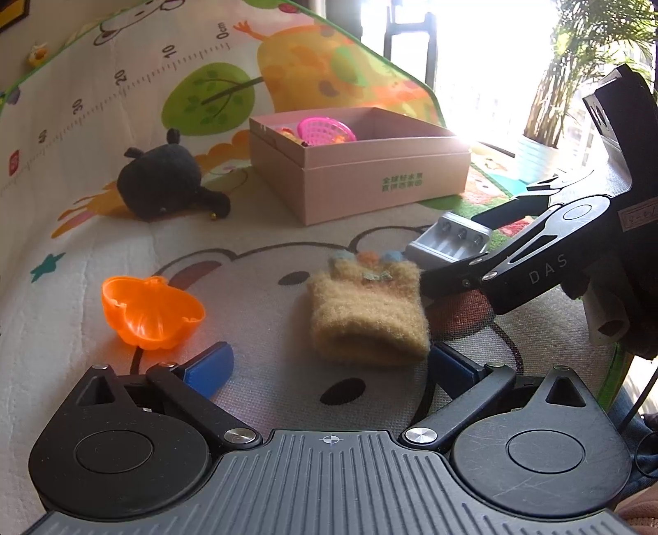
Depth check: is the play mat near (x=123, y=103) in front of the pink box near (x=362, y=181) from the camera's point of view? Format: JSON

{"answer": false}

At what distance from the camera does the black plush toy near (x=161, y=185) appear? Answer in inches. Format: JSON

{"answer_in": 10.1}

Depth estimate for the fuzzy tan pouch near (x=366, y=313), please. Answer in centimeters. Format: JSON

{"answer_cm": 14.4}

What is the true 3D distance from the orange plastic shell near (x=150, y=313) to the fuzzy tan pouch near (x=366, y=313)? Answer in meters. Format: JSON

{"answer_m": 0.121}

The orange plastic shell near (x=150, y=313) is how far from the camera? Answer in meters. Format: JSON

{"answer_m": 0.155}

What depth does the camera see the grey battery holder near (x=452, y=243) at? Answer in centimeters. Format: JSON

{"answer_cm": 21.8}

